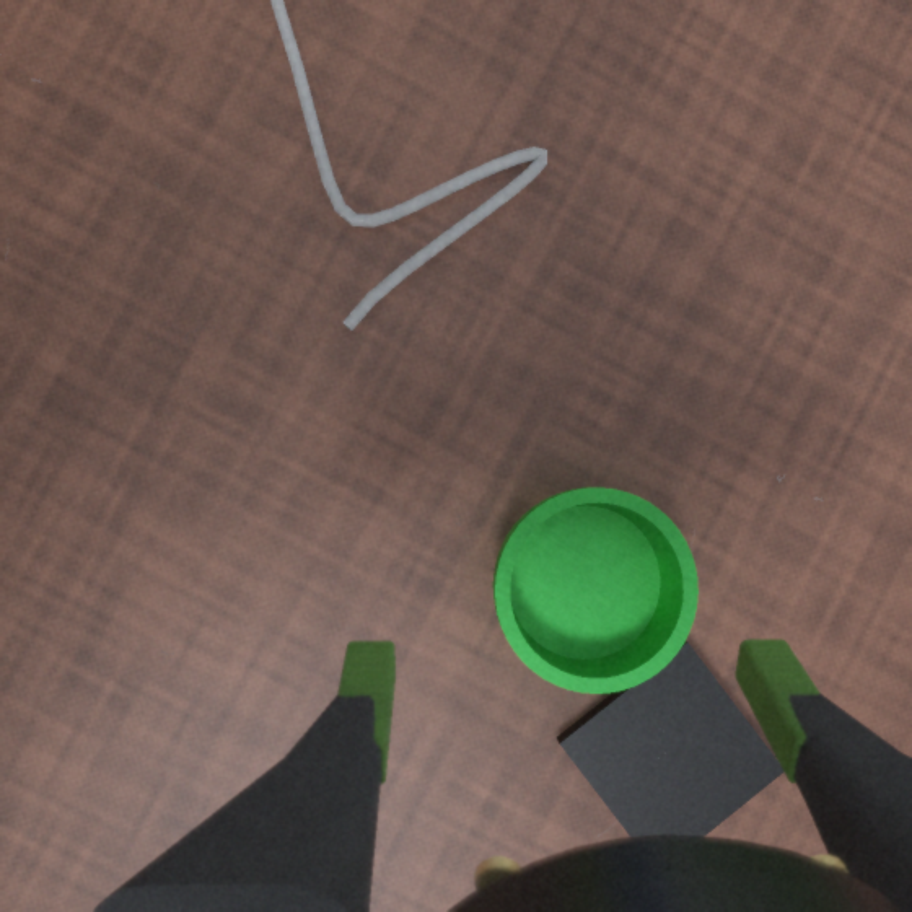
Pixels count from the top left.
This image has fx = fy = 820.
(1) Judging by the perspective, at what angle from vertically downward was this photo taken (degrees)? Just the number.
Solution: 3
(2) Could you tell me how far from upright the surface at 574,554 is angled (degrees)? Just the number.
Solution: 90
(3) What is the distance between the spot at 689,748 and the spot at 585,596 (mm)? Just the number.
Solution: 51
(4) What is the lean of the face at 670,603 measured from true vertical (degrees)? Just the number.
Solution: 5
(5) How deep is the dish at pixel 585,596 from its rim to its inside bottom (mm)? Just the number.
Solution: 15
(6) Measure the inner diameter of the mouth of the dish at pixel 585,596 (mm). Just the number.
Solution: 46
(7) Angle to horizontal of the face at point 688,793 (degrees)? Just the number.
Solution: 0
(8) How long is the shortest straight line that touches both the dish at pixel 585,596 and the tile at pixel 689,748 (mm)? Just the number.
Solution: 5
